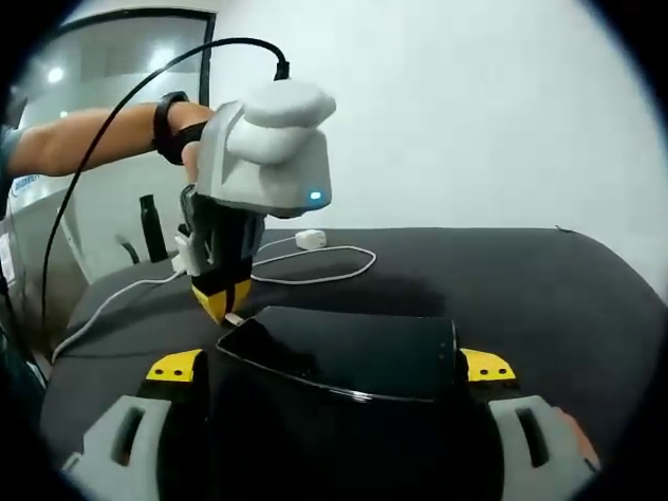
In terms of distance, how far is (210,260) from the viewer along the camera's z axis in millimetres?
148

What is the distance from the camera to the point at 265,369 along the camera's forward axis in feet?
0.391

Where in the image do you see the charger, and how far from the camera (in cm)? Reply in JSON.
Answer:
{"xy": [310, 239], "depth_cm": 42.1}

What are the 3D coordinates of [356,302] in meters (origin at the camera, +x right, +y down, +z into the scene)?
(0.021, 0.048, 0.201)

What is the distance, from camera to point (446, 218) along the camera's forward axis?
441 mm

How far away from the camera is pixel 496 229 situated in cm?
36.3

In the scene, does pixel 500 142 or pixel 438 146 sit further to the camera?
pixel 438 146

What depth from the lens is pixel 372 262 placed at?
0.299 meters

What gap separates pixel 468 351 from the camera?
9.3 centimetres

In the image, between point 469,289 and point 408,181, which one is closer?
point 469,289

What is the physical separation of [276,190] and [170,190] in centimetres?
111.6

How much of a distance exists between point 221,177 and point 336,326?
0.410ft

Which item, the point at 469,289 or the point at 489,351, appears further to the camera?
the point at 469,289

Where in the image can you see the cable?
[315, 281]

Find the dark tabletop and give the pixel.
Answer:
[525,282]

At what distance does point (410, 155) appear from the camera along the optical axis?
17.55 inches

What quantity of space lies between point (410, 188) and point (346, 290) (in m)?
0.340

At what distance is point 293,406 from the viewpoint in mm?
93

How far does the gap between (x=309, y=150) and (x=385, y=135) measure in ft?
1.433

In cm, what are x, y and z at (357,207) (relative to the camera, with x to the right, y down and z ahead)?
(6.1, -11.1, 56.8)
